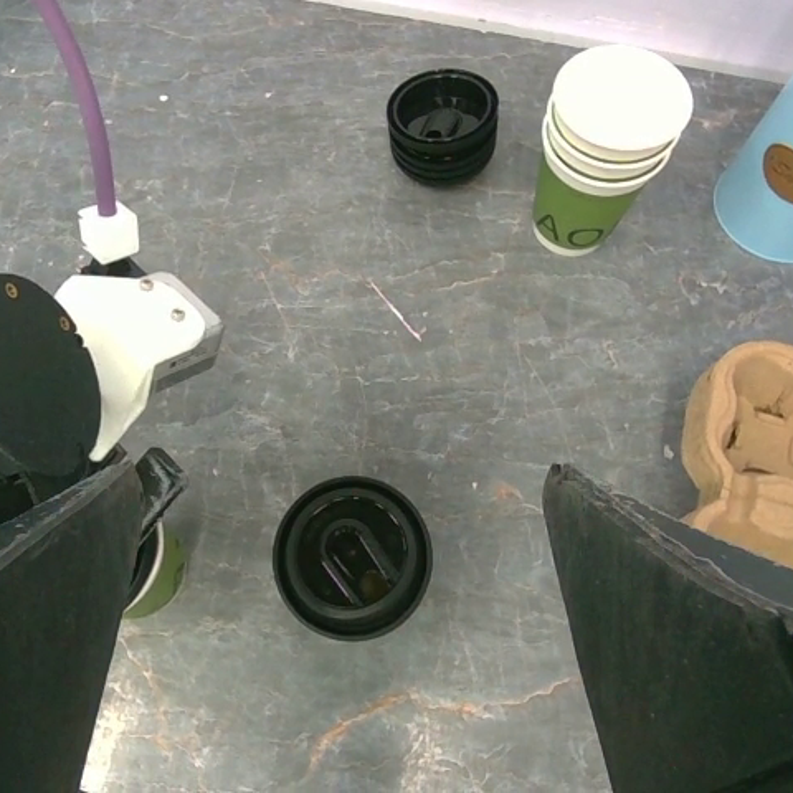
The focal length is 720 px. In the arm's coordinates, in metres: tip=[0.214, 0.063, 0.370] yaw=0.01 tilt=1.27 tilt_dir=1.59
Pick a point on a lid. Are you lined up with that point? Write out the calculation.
Lid: pixel (349, 541)
Where the gripper would land if lowered straight down: (368, 605)
Gap right in the image: about -0.011 m
Gap up in the image: about 0.034 m
Image right, in the arm's axes = (cos(yaw), sin(yaw)) = (cos(0.01), sin(0.01)) = (1.000, 0.010)
Image up, in the arm's axes = (-sin(yaw), cos(yaw)) = (-0.010, 1.000)
Move = gap right * image right + gap up * image up = -0.011 * (1.000, 0.010) + 0.034 * (-0.010, 1.000) = (-0.011, 0.034) m
New position = tip + move = (0.214, 0.063) + (-0.011, 0.034) = (0.203, 0.097) m
Distance to move = sqrt((-0.011)^2 + 0.034^2) = 0.036 m
Lined up (within 0.02 m)? 0.036 >= 0.02, so no
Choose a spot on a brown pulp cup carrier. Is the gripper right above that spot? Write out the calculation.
Brown pulp cup carrier: pixel (787, 408)
Where the gripper would land if lowered straight down: (368, 605)
Gap right in the image: about 0.278 m
Gap up in the image: about 0.129 m
Image right, in the arm's axes = (cos(yaw), sin(yaw)) = (cos(0.01), sin(0.01)) = (1.000, 0.010)
Image up, in the arm's axes = (-sin(yaw), cos(yaw)) = (-0.010, 1.000)
Move = gap right * image right + gap up * image up = 0.278 * (1.000, 0.010) + 0.129 * (-0.010, 1.000) = (0.277, 0.132) m
New position = tip + move = (0.214, 0.063) + (0.277, 0.132) = (0.491, 0.195) m
Distance to move = sqrt(0.277^2 + 0.132^2) = 0.307 m
Lined up (within 0.02 m)? 0.307 >= 0.02, so no
